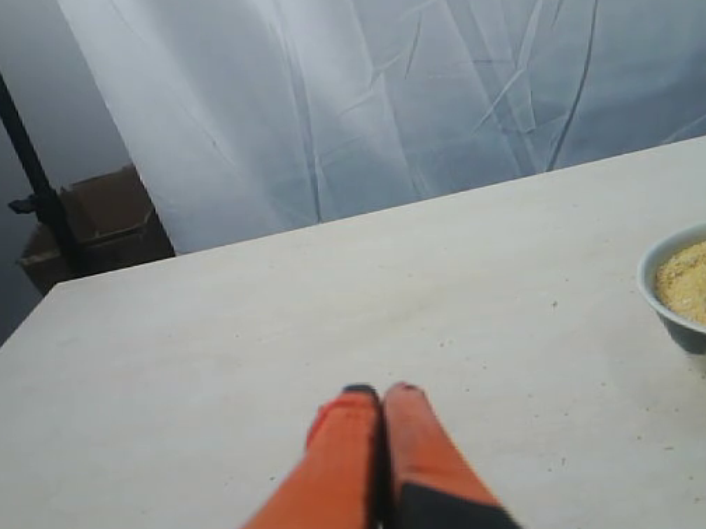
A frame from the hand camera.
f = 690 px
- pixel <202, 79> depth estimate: 77.1 centimeters
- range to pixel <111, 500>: 43.4 centimeters
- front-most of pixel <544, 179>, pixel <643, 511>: pixel <643, 511>
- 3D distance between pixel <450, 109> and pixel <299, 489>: 73.1 centimeters
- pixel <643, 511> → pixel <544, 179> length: 41.1 centimeters
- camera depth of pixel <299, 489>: 8.3 centimeters
